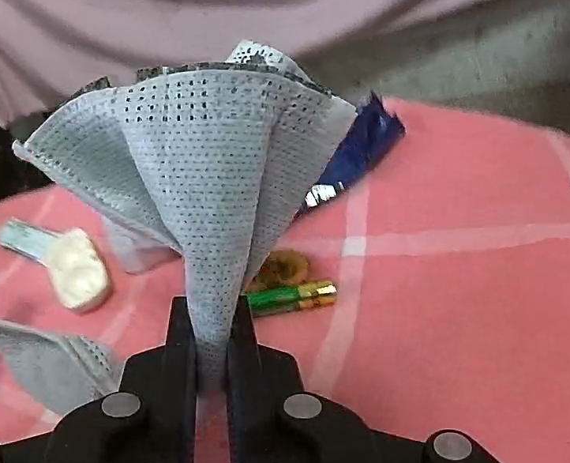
The camera is separated from the point at (94, 331) by 215 mm.
The estimated depth of the grey face mask seen at (207, 163) from the camera is 89 mm.
The point at (553, 13) appears at a camera distance of 837 mm.
The point at (116, 122) has a depth from the camera of 89 mm.
Looking through the camera, the point at (284, 431) is about 77 mm away.
The camera sees the point at (301, 333) at a depth of 178 mm.
The z-distance from the camera to the point at (117, 398) is 76 mm.
Between the grey face mask seen at (207, 163) and the point at (301, 333), the distance is 105 mm.
